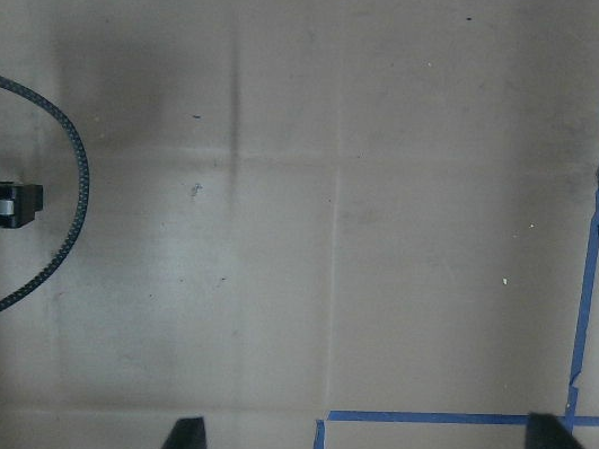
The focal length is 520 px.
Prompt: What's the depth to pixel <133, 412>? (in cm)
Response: 49.3

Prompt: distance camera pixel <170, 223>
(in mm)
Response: 464

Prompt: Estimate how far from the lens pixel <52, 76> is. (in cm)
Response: 44.7

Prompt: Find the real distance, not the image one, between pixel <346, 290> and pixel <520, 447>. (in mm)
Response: 231

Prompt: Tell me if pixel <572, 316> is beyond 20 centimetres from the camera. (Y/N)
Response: Y

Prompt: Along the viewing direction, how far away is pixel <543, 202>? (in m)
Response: 0.453

